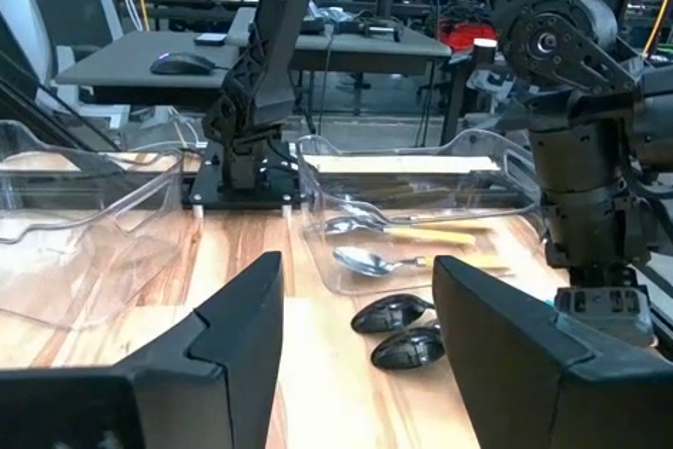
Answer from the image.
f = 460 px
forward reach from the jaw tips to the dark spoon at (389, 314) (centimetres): 23.9
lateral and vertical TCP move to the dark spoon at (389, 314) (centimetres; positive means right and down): +4.3, +18.4
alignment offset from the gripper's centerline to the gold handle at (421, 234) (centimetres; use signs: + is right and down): +9.5, +17.4
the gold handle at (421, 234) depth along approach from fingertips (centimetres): 37.7
